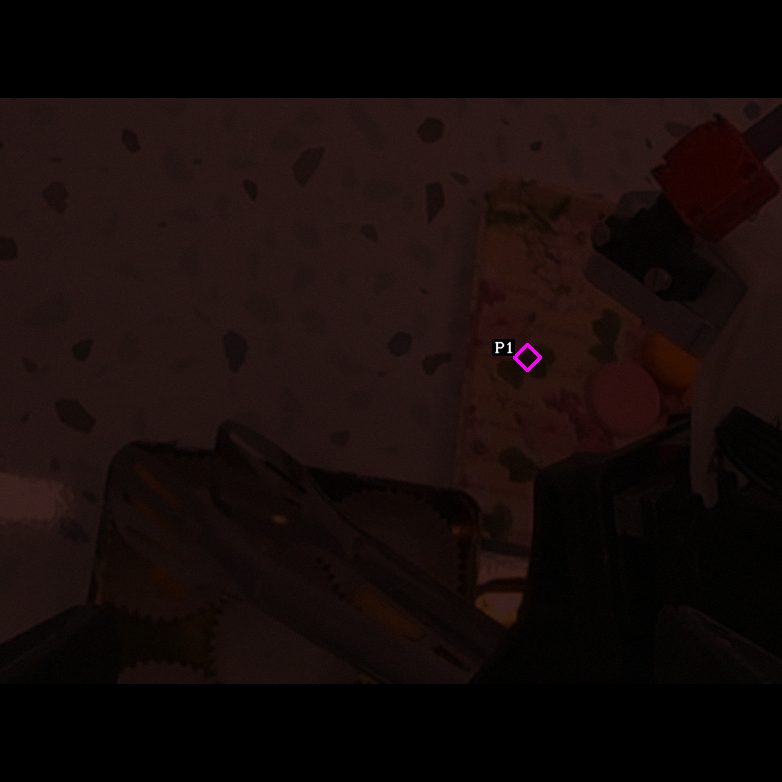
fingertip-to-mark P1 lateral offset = Right 6 centimetres.
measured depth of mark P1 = 53 centimetres.
